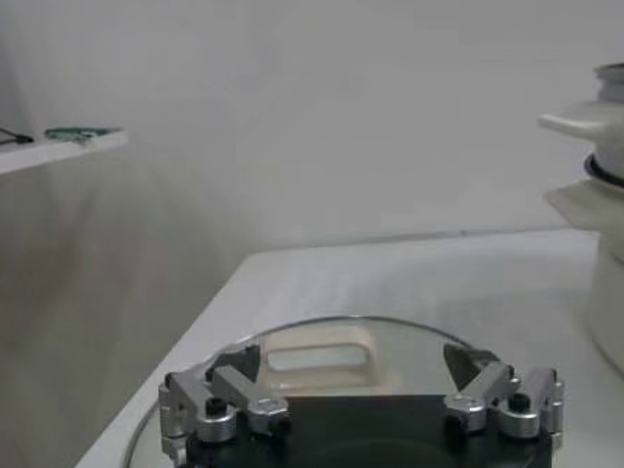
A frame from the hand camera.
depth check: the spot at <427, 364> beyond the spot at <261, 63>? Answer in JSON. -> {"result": false}
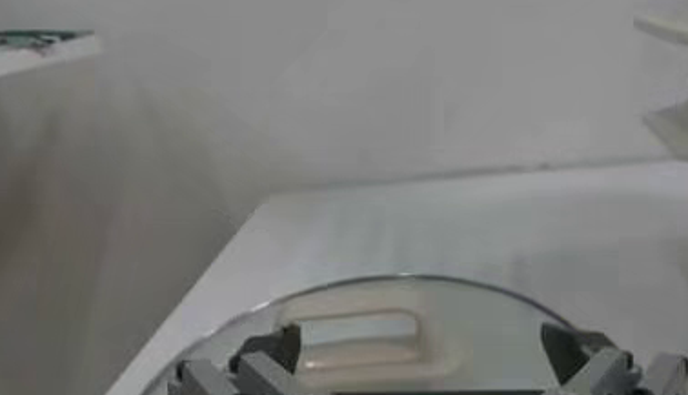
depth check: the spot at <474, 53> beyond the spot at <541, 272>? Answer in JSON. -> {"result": true}
